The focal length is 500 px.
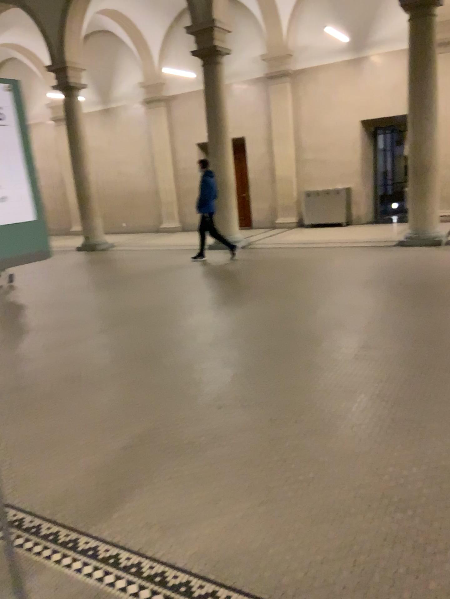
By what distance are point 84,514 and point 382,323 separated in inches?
134

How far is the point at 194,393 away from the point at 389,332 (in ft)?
6.52

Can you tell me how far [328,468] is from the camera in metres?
2.66

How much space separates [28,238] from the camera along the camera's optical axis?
1129 millimetres

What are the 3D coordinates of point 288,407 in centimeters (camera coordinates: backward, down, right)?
(-339, 77, 44)

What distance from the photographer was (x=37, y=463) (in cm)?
297

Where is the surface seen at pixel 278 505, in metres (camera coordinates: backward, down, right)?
(-2.40, 1.02, 0.26)

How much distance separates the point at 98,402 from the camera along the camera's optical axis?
3742 mm

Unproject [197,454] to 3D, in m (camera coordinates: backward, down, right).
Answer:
(-2.91, 0.94, -0.16)

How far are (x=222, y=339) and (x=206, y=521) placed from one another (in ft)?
8.53

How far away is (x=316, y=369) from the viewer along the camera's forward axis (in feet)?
13.0

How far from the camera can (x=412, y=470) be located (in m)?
2.57

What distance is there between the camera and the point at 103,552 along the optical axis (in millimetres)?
2201

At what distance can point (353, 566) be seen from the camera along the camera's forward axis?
200 centimetres

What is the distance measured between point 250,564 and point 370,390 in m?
1.78

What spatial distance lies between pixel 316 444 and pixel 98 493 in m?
1.23

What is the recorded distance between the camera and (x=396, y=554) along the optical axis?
205 centimetres
